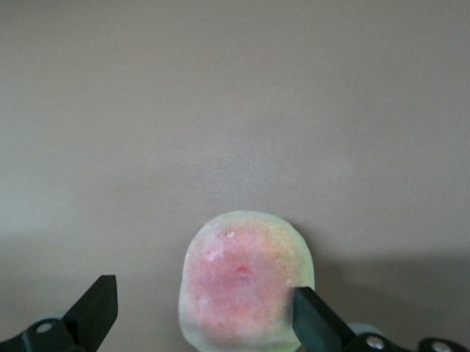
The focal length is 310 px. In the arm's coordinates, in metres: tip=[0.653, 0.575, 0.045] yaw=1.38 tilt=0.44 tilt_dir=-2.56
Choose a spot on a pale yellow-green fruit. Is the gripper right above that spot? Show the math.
Pale yellow-green fruit: pixel (241, 286)
Going straight down, the gripper lands at: (210, 284)
Gap right in the picture: about 0.022 m
Gap up in the picture: about 0.002 m
Picture right, in the arm's axes = (cos(yaw), sin(yaw)) = (cos(1.38), sin(1.38)) = (0.190, 0.982)
Picture up, in the arm's axes = (-sin(yaw), cos(yaw)) = (-0.982, 0.190)
Move = gap right * picture right + gap up * picture up = 0.022 * (0.190, 0.982) + 0.002 * (-0.982, 0.190) = (0.002, 0.022) m
Goal = tip + move = (0.653, 0.575) + (0.002, 0.022) = (0.655, 0.597) m
Length of the move = sqrt(0.002^2 + 0.022^2) = 0.022 m
Lined up (within 0.02 m)? 0.022 >= 0.02, so no
